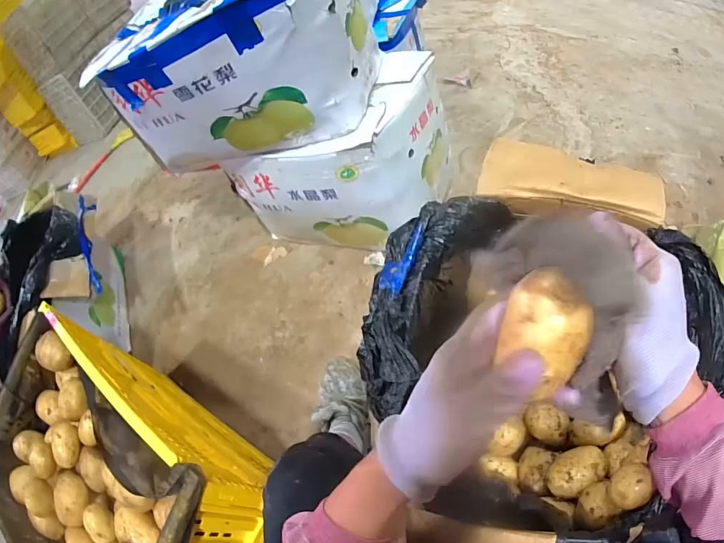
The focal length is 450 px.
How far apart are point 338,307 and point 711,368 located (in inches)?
30.92

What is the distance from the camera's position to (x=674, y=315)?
0.721ft

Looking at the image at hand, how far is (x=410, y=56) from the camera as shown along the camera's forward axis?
2.901 feet

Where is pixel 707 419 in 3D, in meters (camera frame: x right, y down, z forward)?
(0.207, 0.084, 0.198)

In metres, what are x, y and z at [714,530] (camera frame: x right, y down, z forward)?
(0.218, 0.159, 0.177)

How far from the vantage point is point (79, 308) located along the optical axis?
1.02 metres

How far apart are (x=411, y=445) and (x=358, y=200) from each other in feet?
2.14

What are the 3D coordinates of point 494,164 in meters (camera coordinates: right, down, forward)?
(0.194, -0.169, 0.647)

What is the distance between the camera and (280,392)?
0.95 meters

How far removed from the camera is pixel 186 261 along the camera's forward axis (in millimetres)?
1281

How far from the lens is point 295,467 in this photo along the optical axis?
0.36 m

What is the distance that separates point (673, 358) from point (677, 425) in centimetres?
4.5

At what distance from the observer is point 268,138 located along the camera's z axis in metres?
0.78

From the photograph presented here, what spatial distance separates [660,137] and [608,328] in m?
1.19

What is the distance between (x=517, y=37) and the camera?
1493 millimetres

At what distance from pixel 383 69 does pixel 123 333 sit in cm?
98.3

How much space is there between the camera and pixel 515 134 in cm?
116.9

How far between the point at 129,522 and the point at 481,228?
70.4 cm
